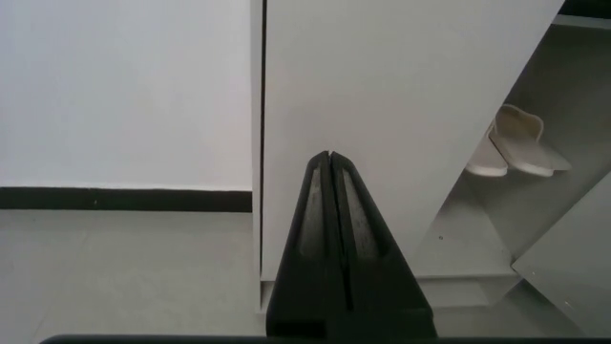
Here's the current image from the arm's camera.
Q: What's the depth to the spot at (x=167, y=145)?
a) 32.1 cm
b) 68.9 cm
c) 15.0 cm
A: b
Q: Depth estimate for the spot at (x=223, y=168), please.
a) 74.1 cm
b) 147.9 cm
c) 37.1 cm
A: a
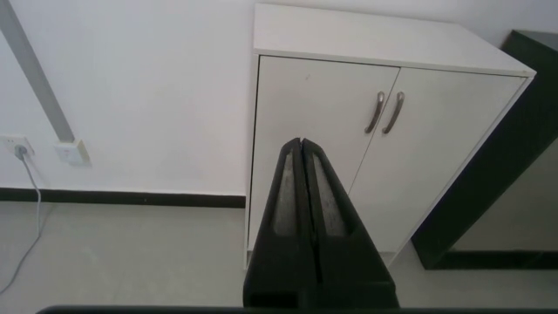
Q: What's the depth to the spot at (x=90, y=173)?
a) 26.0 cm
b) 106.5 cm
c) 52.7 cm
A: b
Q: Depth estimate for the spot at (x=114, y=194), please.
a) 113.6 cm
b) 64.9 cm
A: a
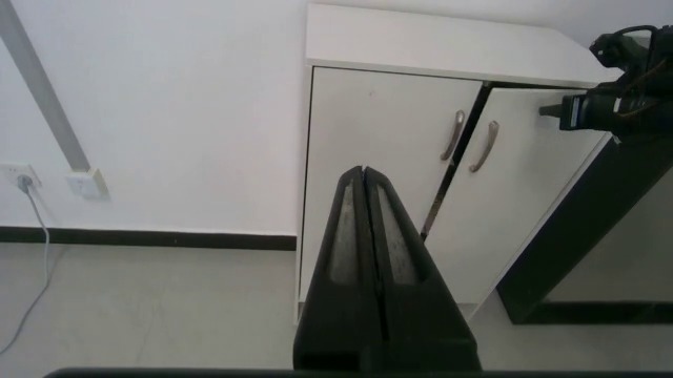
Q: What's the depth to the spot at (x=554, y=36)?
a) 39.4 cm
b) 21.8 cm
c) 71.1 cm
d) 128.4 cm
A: c
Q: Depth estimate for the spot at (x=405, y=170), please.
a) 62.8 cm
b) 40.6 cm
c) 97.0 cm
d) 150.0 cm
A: a
